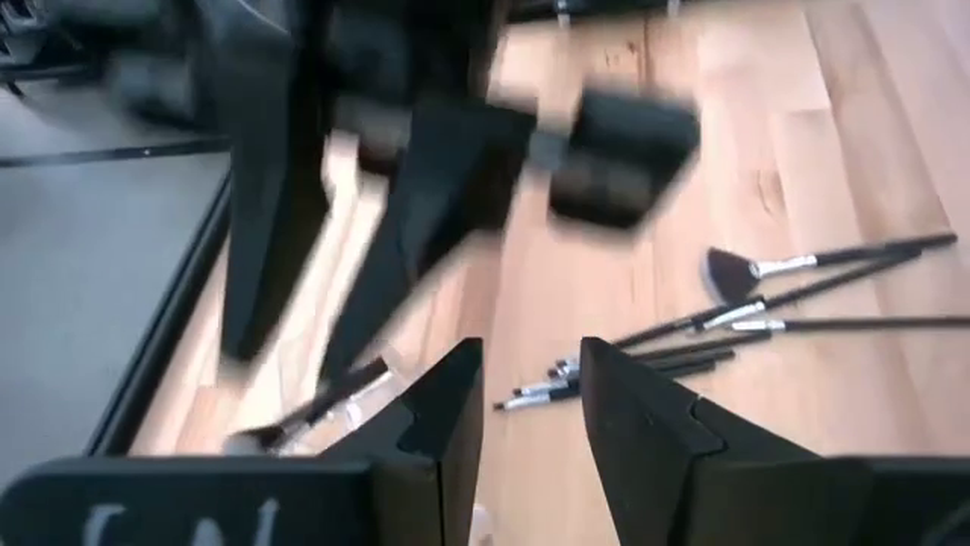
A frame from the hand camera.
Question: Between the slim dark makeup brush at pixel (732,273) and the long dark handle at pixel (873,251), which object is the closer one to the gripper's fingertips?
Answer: slim dark makeup brush

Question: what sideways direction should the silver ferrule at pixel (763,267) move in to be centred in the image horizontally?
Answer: left

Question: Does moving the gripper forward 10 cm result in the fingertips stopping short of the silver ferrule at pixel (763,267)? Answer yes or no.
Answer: yes

